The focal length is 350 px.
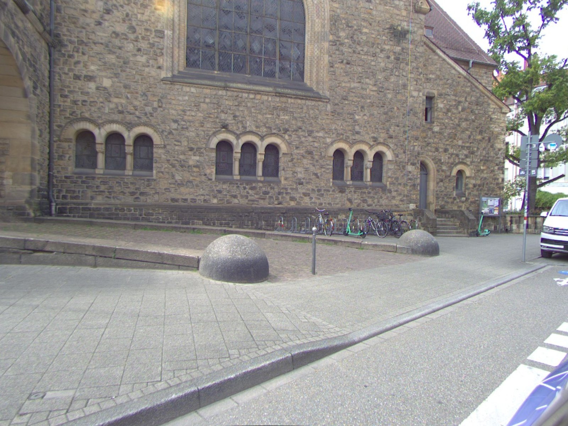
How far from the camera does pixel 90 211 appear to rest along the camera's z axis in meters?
12.8

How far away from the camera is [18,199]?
10.7m

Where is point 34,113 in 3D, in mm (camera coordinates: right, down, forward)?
(-8080, -3108, 11052)

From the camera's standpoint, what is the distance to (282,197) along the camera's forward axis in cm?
1525

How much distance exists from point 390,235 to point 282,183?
203 inches

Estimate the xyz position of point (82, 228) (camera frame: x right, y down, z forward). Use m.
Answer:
(-6.02, 0.45, 10.28)

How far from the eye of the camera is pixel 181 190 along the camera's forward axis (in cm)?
1397

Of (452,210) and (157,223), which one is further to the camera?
(452,210)

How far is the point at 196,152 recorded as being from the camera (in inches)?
552

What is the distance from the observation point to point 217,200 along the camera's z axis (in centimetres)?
1438

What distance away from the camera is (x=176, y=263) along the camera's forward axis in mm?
6493

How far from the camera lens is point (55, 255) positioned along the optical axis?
6.34 m

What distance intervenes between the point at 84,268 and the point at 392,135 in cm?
1447

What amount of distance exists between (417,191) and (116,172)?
13583mm

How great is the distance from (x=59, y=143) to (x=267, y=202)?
819 centimetres

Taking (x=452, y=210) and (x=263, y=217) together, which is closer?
(x=263, y=217)

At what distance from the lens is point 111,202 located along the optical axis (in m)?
13.1

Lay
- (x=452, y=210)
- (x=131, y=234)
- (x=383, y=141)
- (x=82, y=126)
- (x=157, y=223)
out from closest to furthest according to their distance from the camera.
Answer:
(x=131, y=234) < (x=157, y=223) < (x=82, y=126) < (x=383, y=141) < (x=452, y=210)

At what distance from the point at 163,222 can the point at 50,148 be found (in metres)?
4.84

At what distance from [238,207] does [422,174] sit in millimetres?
10529

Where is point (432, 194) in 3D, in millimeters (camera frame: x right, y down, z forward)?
(7900, -978, 19093)

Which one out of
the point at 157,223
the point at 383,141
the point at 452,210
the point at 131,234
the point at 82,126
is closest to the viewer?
the point at 131,234
